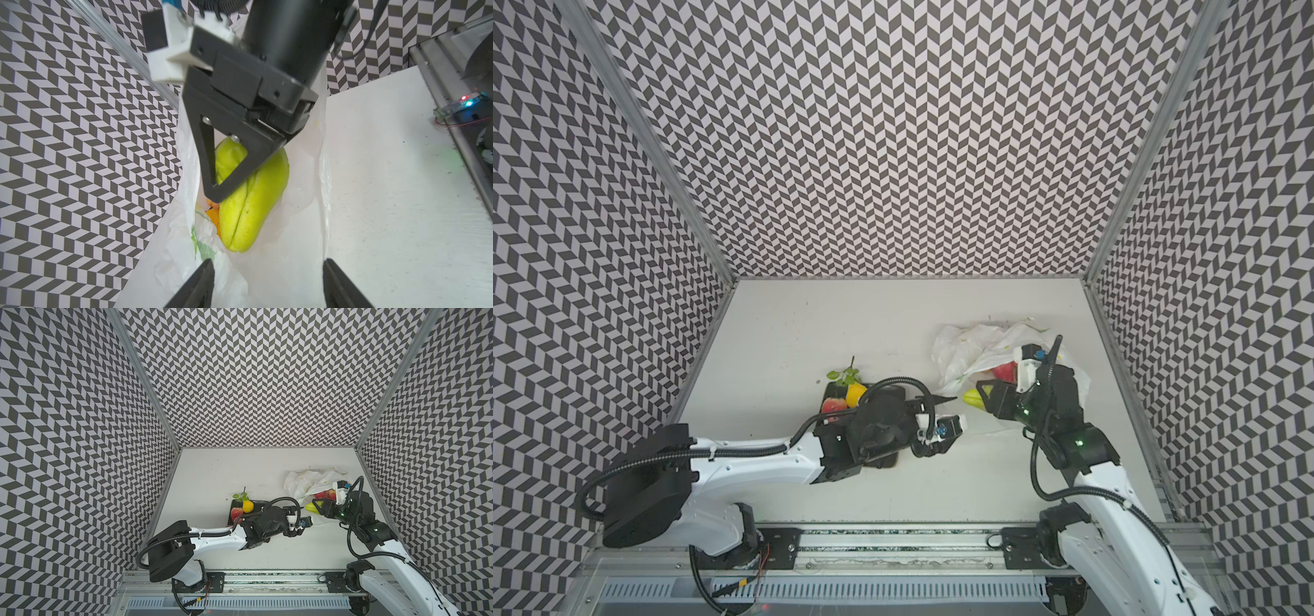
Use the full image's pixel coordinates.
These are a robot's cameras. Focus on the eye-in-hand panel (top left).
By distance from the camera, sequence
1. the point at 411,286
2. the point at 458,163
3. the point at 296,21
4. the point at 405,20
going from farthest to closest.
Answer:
the point at 405,20 > the point at 458,163 > the point at 411,286 > the point at 296,21

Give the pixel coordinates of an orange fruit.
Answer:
(213, 215)

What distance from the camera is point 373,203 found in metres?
0.255

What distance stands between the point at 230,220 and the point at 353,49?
0.503m

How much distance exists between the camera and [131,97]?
1.805 feet

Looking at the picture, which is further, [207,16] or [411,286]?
[411,286]

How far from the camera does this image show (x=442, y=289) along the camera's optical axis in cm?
17.5

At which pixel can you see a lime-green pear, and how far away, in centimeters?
(256, 208), 13.4 centimeters

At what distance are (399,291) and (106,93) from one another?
75.3 cm

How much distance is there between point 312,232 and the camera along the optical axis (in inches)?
10.88

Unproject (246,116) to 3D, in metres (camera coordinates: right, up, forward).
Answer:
(-0.009, 0.027, 0.098)

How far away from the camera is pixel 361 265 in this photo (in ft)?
0.727

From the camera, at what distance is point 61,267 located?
38.4cm

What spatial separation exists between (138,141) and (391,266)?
67.3 centimetres

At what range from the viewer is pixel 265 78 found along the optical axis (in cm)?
8.2

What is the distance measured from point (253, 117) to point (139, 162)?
0.583 metres

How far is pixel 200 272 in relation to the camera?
7.5 cm

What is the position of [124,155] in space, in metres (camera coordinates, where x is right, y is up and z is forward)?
(-0.412, 0.029, 0.510)

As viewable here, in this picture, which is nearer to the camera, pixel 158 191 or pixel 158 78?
pixel 158 78
